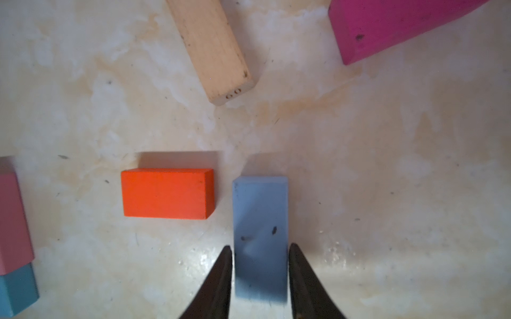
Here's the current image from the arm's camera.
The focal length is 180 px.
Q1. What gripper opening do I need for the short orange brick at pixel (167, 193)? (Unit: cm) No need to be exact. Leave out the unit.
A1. 3

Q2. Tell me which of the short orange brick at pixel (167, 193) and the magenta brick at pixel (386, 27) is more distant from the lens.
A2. short orange brick

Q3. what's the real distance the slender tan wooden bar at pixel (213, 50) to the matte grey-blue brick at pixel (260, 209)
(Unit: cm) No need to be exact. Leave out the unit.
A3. 8

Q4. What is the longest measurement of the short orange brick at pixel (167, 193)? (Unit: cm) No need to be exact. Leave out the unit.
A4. 5

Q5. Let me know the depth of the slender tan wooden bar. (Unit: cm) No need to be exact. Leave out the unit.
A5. 9

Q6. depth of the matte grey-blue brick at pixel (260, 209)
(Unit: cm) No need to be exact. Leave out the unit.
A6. 9

